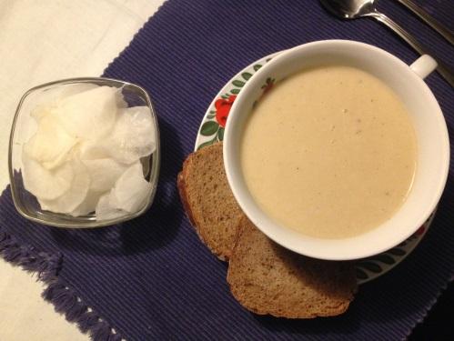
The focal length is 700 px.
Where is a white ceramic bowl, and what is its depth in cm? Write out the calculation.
Location: (422, 129)
Edge pixels: (242, 207), (433, 98)
Span in the image = √((433 - 242)² + (207 - 98)²) = 220 px
Actual span ≈ 12.6 cm
Distance = focal length · actual span / span in the image = 700 · 12.6 / 220 = 40.1 cm
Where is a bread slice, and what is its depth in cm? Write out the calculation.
Location: (287, 279)
Edge pixels: (230, 260), (351, 300)
Span in the image = √((351 - 230)² + (300 - 260)²) = 127 px
Actual span ≈ 8.2 cm
Distance = focal length · actual span / span in the image = 700 · 8.2 / 127 = 45.2 cm
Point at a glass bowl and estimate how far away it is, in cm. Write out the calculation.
Location: (28, 130)
Edge pixels: (21, 214), (126, 83)
Span in the image = √((126 - 21)² + (214 - 83)²) = 168 px
Actual span ≈ 11.3 cm
Distance = focal length · actual span / span in the image = 700 · 11.3 / 168 = 47.1 cm
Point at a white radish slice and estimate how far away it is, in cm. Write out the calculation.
Location: (88, 113)
Edge pixels: (61, 122), (116, 104)
Span in the image = √((116 - 61)² + (122 - 104)²) = 58 px
Actual span ≈ 3.7 cm
Distance = focal length · actual span / span in the image = 700 · 3.7 / 58 = 44.7 cm
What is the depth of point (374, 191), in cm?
40.7
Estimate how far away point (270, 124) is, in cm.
41.5
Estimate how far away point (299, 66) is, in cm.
41.1
